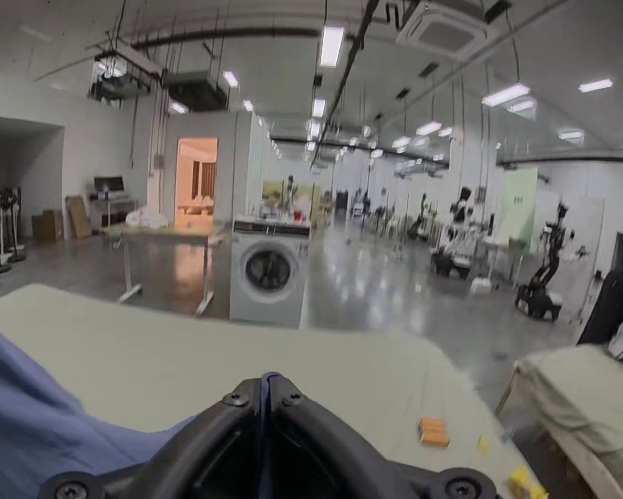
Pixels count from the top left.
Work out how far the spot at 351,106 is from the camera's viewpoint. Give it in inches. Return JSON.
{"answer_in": 334.5}
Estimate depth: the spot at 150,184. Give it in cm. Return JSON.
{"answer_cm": 588.7}
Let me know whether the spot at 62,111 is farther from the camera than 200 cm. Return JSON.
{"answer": true}
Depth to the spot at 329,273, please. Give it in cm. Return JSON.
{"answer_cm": 402.3}
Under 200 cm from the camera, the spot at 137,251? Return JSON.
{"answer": false}
